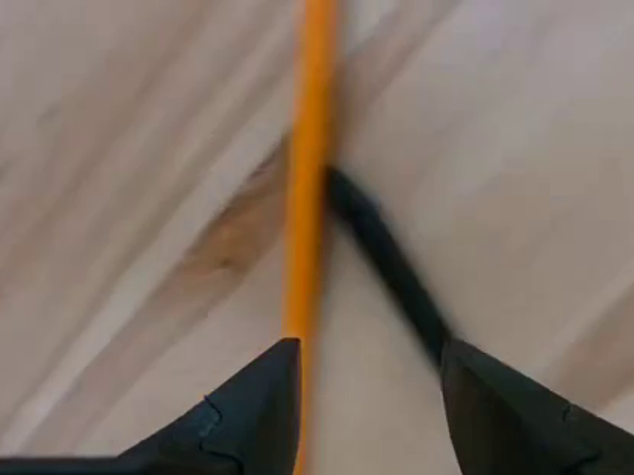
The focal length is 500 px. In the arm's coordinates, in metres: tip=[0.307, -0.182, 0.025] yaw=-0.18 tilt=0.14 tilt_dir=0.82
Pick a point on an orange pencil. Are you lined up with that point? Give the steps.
Orange pencil: at (306, 229)
Spot straight below the gripper: (363, 329)
Offset right in the picture: about -0.015 m
Offset up in the picture: about 0.028 m
Picture right, in the arm's axes = (cos(yaw), sin(yaw)) = (cos(-0.18), sin(-0.18)) = (0.984, -0.179)
Picture up, in the arm's axes = (-sin(yaw), cos(yaw)) = (0.179, 0.984)
Move = offset right * picture right + offset up * picture up = -0.015 * (0.984, -0.179) + 0.028 * (0.179, 0.984) = (-0.010, 0.030) m
Goal = tip + move = (0.307, -0.182) + (-0.010, 0.030) = (0.297, -0.152) m
Length of the move = sqrt((-0.010)^2 + 0.030^2) = 0.032 m
Lined up (within 0.02 m)? 0.032 >= 0.02, so no
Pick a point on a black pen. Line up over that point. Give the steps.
Black pen: at (393, 275)
Spot straight below the gripper: (363, 329)
Offset right in the picture: about 0.007 m
Offset up in the picture: about 0.016 m
Picture right, in the arm's axes = (cos(yaw), sin(yaw)) = (cos(-0.18), sin(-0.18)) = (0.984, -0.179)
Picture up, in the arm's axes = (-sin(yaw), cos(yaw)) = (0.179, 0.984)
Move = offset right * picture right + offset up * picture up = 0.007 * (0.984, -0.179) + 0.016 * (0.179, 0.984) = (0.010, 0.014) m
Goal = tip + move = (0.307, -0.182) + (0.010, 0.014) = (0.317, -0.168) m
Length of the move = sqrt(0.010^2 + 0.014^2) = 0.017 m
Lined up already (within 0.02 m)? 0.017 < 0.02, so yes
